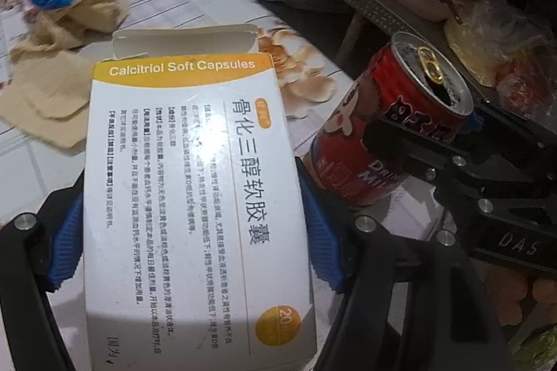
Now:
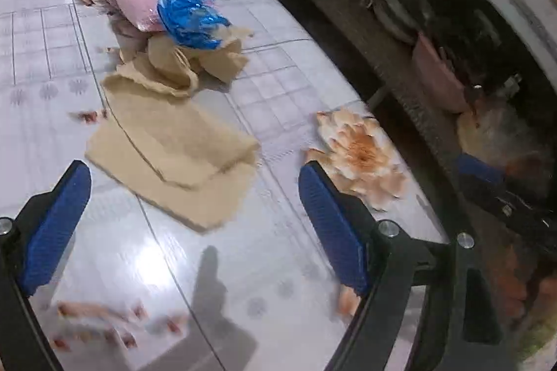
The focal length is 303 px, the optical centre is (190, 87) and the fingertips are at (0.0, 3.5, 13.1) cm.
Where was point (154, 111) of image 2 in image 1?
[37, 67]
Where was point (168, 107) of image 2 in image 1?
[47, 61]
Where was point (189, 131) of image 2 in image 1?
[59, 74]
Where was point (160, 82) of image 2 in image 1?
[41, 45]
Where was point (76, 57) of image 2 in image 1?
out of view
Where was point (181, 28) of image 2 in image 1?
out of view
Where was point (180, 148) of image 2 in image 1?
[55, 89]
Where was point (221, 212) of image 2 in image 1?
[82, 132]
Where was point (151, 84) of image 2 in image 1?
[34, 48]
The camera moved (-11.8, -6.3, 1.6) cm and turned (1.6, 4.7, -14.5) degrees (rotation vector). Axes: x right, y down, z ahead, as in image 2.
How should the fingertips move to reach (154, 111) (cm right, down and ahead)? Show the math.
Match in image 1: (37, 67)
Lens distortion: too large to triangulate
Depth ≈ 21.2 cm
Right of the camera = (x − centre x) × depth / focal length = (154 − 190) × 21.2 / 303 = -2.5 cm
Down from the camera = (y − centre y) × depth / focal length = (111 − 87) × 21.2 / 303 = 1.7 cm
Offset = (right, down, depth) − fingertips = (-2.5, 1.7, 21.2) − (0.0, 3.5, 13.1) = (-2.5, -1.8, 8.1) cm
Would closing now pinch that exact spot? no
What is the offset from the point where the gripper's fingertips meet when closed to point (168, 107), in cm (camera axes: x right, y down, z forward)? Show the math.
Match in image 1: (47, 61)
Lens distortion: too large to triangulate
Depth ≈ 21.2 cm
Right of the camera = (x − centre x) × depth / focal length = (168 − 190) × 21.2 / 303 = -1.5 cm
Down from the camera = (y − centre y) × depth / focal length = (107 − 87) × 21.2 / 303 = 1.4 cm
Offset = (right, down, depth) − fingertips = (-1.5, 1.4, 21.2) − (0.0, 3.5, 13.1) = (-1.5, -2.1, 8.1) cm
Would closing now pinch that exact spot? no
